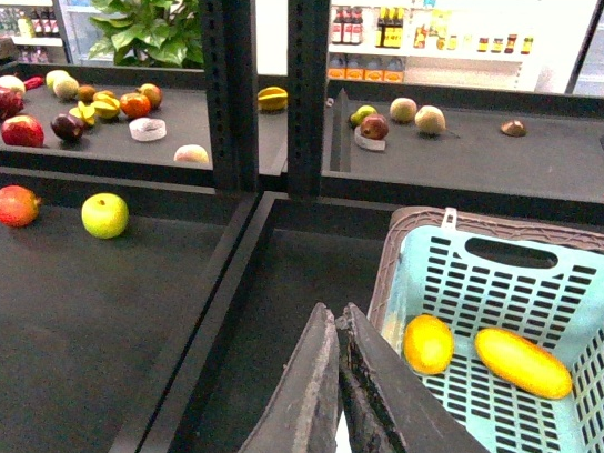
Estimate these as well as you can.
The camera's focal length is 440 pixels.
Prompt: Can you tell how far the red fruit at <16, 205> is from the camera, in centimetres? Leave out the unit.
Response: 83.2

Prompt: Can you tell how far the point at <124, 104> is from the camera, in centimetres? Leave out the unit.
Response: 134.1

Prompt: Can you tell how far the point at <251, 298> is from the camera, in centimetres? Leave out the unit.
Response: 70.5

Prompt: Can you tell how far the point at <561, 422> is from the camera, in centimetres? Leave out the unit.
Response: 52.8

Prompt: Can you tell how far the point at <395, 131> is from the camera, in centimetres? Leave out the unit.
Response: 130.9

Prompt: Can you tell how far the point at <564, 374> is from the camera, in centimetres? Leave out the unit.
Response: 54.1

